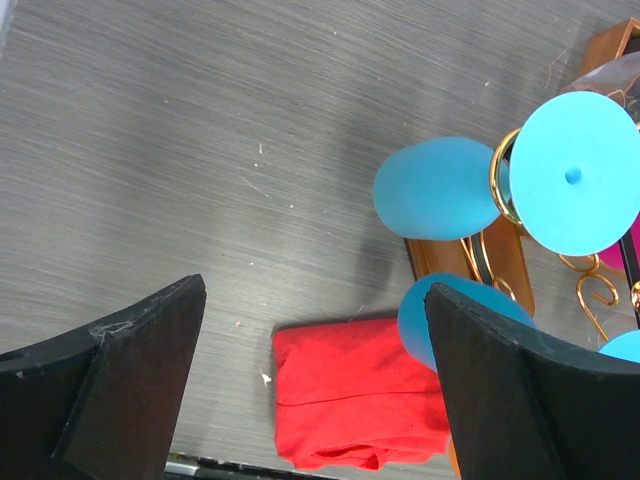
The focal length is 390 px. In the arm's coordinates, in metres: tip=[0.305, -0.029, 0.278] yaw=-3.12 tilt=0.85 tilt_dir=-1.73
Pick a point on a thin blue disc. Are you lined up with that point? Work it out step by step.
Thin blue disc: pixel (574, 172)
Spot straight below the gripper: (264, 244)
Gap right in the picture ≈ 0.127 m
Gap up in the picture ≈ 0.049 m
Picture right, in the arm's axes = (cos(yaw), sin(yaw)) = (cos(-3.12), sin(-3.12)) = (-1.000, -0.022)
Picture up, in the arm's axes = (-sin(yaw), cos(yaw)) = (0.022, -1.000)
Move = gap right · picture right + gap up · picture up = 0.127 · (-1.000, -0.022) + 0.049 · (0.022, -1.000) = (-0.126, -0.052) m
Goal = tip + move = (0.305, -0.029) + (-0.126, -0.052) = (0.179, -0.081) m
Length of the move = √((-0.126)² + (-0.052)²) = 0.136 m
Lined up (within 0.02 m)? 0.136 ≥ 0.02, so no
